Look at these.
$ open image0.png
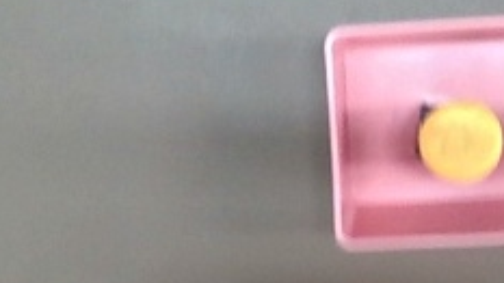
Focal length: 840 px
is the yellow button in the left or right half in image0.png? Right.
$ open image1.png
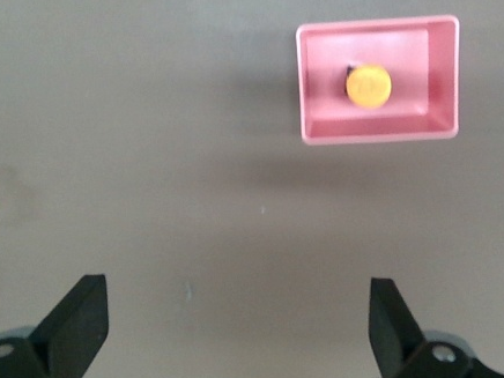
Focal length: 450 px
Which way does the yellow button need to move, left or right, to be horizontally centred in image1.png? Left.
